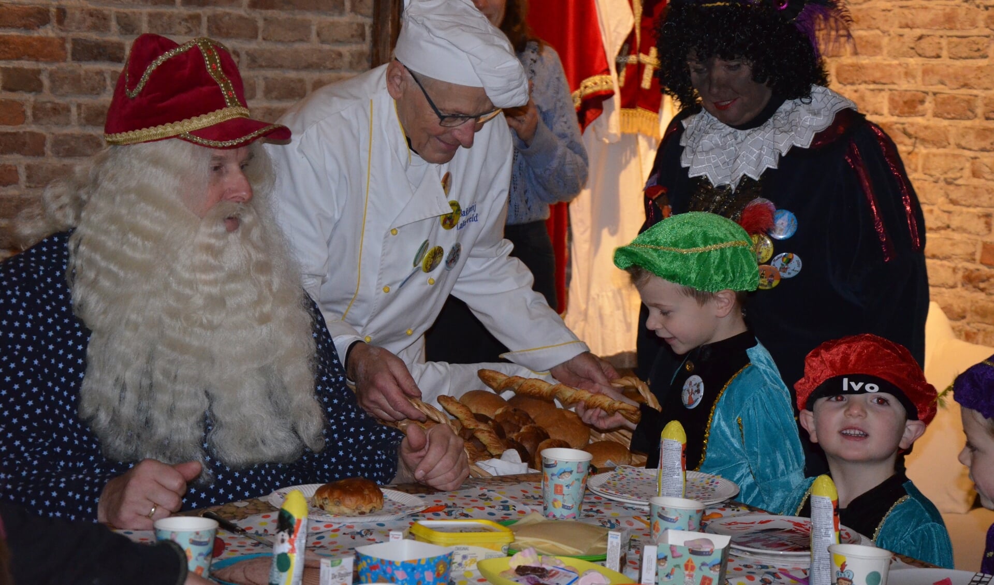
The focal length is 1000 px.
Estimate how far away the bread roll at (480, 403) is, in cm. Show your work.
Endpoints: (463, 394), (507, 406)
True size ≈ 12.8 cm
Size in pixels = √((507 − 463)² + (406 − 394)²) = 46 px
Depth = focal length × true size ÷ size in pixels = 1000 × 12.8 ÷ 46 = 278.3 cm
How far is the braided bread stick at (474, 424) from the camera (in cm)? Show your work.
Endpoints: (441, 395), (502, 453)
True size ≈ 21.8 cm
Size in pixels = √((502 − 441)² + (453 − 395)²) = 84 px
Depth = focal length × true size ÷ size in pixels = 1000 × 21.8 ÷ 84 = 259.5 cm
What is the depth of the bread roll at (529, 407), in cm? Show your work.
Endpoints: (507, 400), (556, 409)
True size ≈ 13.9 cm
Size in pixels = √((556 − 507)² + (409 − 400)²) = 50 px
Depth = focal length × true size ÷ size in pixels = 1000 × 13.9 ÷ 50 = 278.0 cm
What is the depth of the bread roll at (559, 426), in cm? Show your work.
Endpoints: (537, 414), (590, 436)
True size ≈ 15.4 cm
Size in pixels = √((590 − 537)² + (436 − 414)²) = 57 px
Depth = focal length × true size ÷ size in pixels = 1000 × 15.4 ÷ 57 = 270.2 cm
